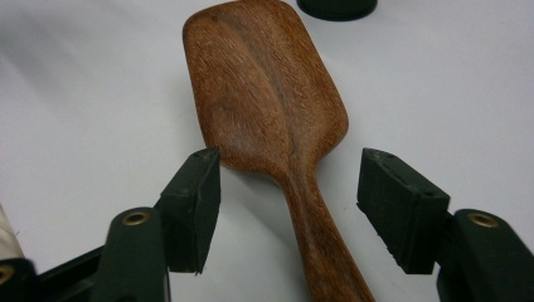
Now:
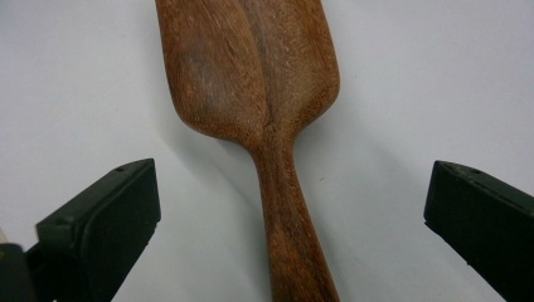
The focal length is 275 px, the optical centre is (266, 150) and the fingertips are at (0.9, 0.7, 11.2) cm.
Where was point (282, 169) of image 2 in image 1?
[310, 192]
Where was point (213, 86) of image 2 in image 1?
[241, 127]
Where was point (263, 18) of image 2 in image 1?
[278, 73]
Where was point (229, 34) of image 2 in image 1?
[252, 86]
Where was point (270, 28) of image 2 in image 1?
[284, 80]
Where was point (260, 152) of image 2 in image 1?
[287, 179]
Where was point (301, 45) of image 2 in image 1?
[312, 91]
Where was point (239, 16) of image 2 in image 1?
[259, 73]
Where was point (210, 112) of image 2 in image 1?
[240, 148]
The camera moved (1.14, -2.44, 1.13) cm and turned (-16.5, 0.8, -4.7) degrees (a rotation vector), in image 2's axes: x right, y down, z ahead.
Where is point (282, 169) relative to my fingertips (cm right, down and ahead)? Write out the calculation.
Match in image 1: (310, 192)
Lens distortion: small
With the camera's turn undone = (310, 192) rotated by (16.5, -0.8, 4.7) degrees = (306, 116)
Parallax in y = 116 − 169 = -53 px
Pixels from centre = 116 − 150 = -34 px
Depth = (focal length × move down − pixels from centre × move ahead) ÷ parallax = (275 × (-2.44) − (-34) × 1.13) ÷ (-53) = (-671 − (-38.42)) ÷ (-53) = -632.58 ÷ (-53) = 11.9 cm
Right of the camera = (x − centre x) × depth ÷ focal length = (282 − 266) × 11.9 ÷ 275 = 0.7 cm
Down from the camera = (y − centre y) × depth ÷ focal length = (169 − 150) × 11.9 ÷ 275 = 0.8 cm
Offset = (right, down, depth) − fingertips = (0.7, 0.8, 11.9) − (0.9, 0.7, 11.2) = (-0.2, 0.1, 0.7) cm
If I closed now, would that point be between the fingertips? maybe
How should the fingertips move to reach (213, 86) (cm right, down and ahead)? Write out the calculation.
Match in image 1: (241, 127)
Lens distortion: small
With the camera's turn undone = (241, 127) rotated by (16.5, -0.8, 4.7) degrees = (241, 41)
Parallax in y = 41 − 86 = -45 px
Pixels from centre = 41 − 150 = -109 px
Depth = (focal length × move down − pixels from centre × move ahead) ÷ parallax = (275 × (-2.44) − (-109) × 1.13) ÷ (-45) = (-671 − (-123.17)) ÷ (-45) = -547.83 ÷ (-45) = 12.2 cm
Right of the camera = (x − centre x) × depth ÷ focal length = (213 − 266) × 12.2 ÷ 275 = -2.4 cm
Down from the camera = (y − centre y) × depth ÷ focal length = (86 − 150) × 12.2 ÷ 275 = -2.8 cm
Offset = (right, down, depth) − fingertips = (-2.4, -2.8, 12.2) − (0.9, 0.7, 11.2) = (-3.3, -3.5, 1.0) cm
If I closed now, would that point be between the fingertips? no
